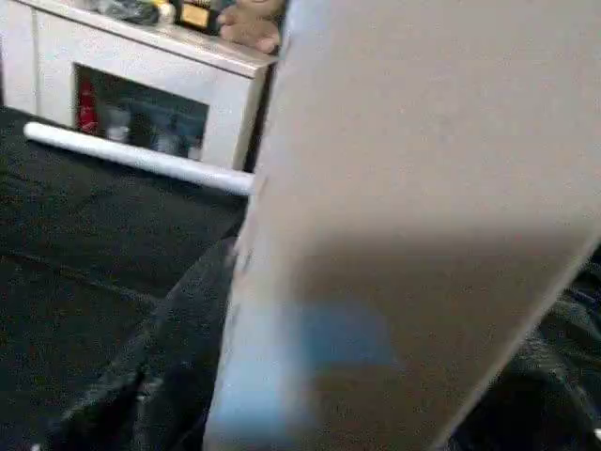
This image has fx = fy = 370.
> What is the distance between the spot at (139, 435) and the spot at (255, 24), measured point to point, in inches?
30.7 inches
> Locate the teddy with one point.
(251, 20)
